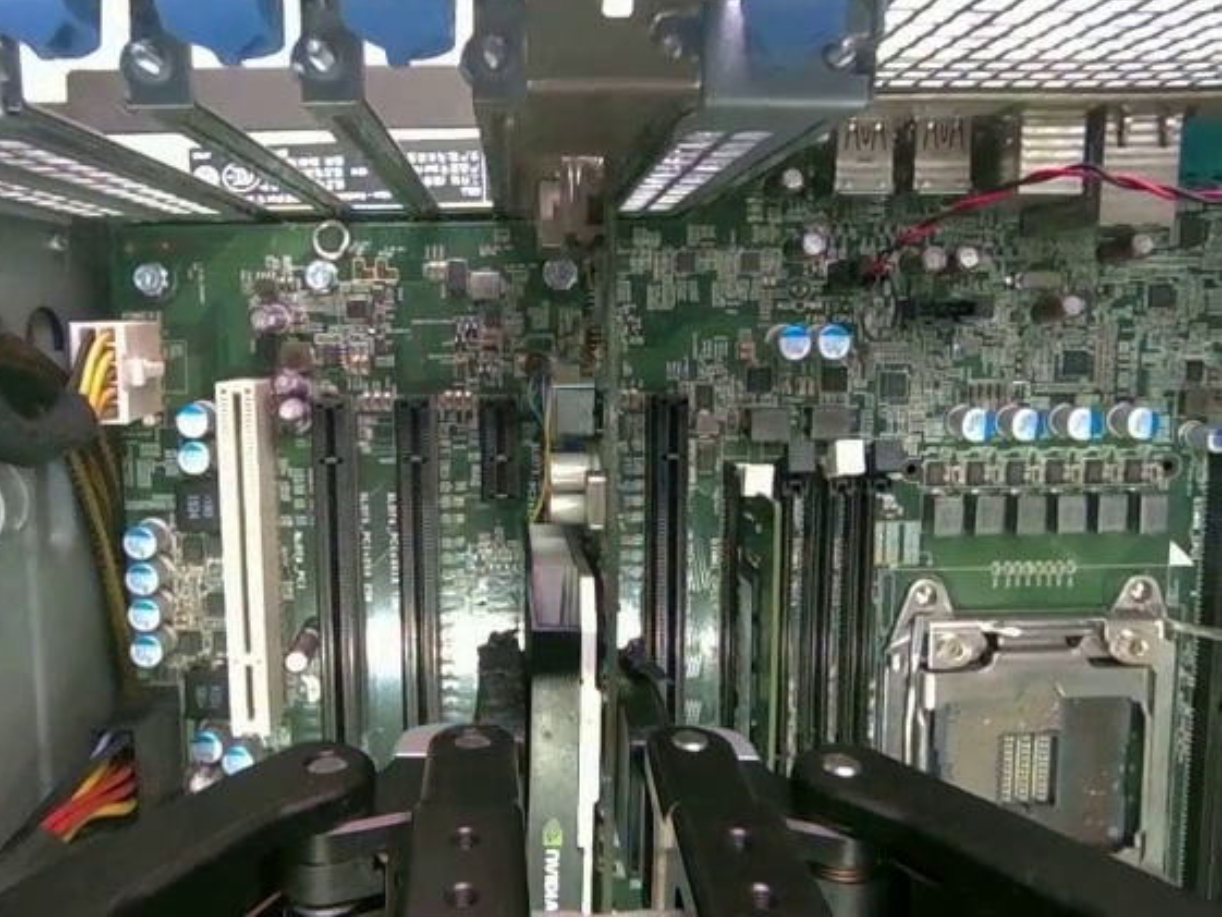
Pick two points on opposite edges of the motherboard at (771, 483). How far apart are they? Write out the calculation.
Physical size ≈ 26.4 cm
Edge pixels: (167, 402), (1203, 542)
Size in the image = sqrt((1203 - 167)^2 + (542 - 402)^2) = 1045 px
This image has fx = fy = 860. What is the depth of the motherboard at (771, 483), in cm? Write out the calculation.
Depth = focal length * physical size / size in the image = 860 * 26.4 / 1045 = 21.7 cm
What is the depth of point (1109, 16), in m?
0.130
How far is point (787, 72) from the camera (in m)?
0.100
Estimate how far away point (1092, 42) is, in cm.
14.2
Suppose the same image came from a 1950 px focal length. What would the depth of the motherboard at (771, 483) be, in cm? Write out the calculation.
Depth = focal length * physical size / size in the image = 1950 * 26.4 / 1045 = 49.3 cm
